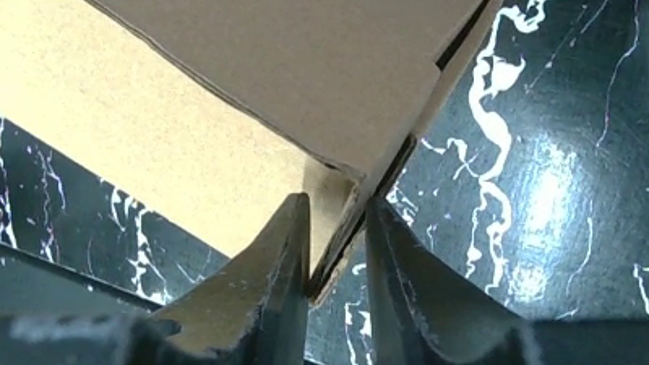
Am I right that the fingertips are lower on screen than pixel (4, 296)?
No.
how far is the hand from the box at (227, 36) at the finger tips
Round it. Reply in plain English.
The distance from the fingertips to the box at (227, 36) is 6 centimeters.
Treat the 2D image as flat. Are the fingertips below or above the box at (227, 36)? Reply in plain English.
The fingertips appear below the box at (227, 36) in the 2D image.
